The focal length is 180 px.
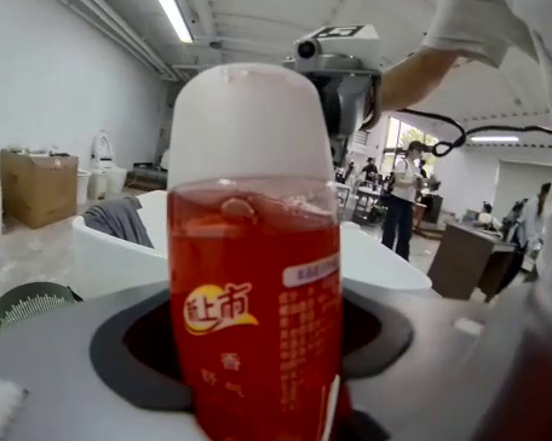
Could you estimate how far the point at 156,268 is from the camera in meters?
0.469

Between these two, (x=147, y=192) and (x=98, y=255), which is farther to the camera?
(x=147, y=192)

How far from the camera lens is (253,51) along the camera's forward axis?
7.660ft

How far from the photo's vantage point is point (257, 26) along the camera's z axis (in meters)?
1.683

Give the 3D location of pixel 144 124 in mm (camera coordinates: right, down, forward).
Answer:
(-2890, -2065, 3027)

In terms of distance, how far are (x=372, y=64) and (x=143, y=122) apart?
4.551 metres

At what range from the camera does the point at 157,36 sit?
171.1cm

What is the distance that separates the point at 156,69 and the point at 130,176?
238.2 centimetres

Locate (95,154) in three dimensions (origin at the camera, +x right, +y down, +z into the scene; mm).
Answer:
(-2754, -910, 1861)

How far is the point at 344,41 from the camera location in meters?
0.118

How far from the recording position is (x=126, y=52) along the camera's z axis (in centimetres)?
163.4

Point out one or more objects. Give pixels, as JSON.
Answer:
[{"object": "black cable", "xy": [459, 132]}]

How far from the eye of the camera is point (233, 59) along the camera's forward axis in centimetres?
260.7

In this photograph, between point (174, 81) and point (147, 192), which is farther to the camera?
point (174, 81)

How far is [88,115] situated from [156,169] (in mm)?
2038

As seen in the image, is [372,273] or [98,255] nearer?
[98,255]

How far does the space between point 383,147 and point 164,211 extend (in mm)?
7235

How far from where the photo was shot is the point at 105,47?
47.46 inches
